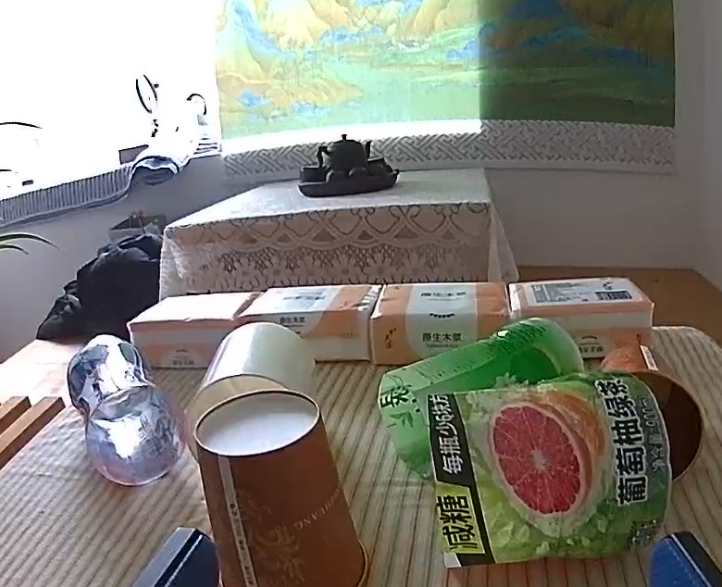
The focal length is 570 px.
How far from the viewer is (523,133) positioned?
1.692 metres

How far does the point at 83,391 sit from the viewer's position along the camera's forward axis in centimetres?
34.2

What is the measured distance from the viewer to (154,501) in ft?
1.020

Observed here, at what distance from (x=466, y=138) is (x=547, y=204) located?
33.3 cm

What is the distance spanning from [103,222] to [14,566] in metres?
1.980

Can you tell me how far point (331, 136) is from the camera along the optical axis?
1805 millimetres

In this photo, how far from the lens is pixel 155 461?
0.330 m

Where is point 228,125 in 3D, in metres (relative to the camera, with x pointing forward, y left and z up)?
(1.853, 0.458, 0.578)

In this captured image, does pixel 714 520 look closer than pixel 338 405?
Yes

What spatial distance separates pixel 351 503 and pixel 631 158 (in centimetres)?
169.7

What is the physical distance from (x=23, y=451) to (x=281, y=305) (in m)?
0.249

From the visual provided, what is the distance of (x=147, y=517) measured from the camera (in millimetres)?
296

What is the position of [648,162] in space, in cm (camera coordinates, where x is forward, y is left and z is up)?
(163.8, -90.5, 45.1)

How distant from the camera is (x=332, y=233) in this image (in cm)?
116.1

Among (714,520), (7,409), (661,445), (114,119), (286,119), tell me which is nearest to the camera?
(661,445)

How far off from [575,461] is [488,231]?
92.9 centimetres

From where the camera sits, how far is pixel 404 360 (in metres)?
0.451

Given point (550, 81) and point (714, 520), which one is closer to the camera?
point (714, 520)

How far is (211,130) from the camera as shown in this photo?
6.257 feet

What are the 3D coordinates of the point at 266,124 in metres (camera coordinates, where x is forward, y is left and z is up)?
(1.827, 0.323, 0.566)

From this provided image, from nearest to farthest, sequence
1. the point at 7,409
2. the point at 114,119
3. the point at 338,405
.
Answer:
1. the point at 338,405
2. the point at 7,409
3. the point at 114,119

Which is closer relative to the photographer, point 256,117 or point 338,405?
point 338,405
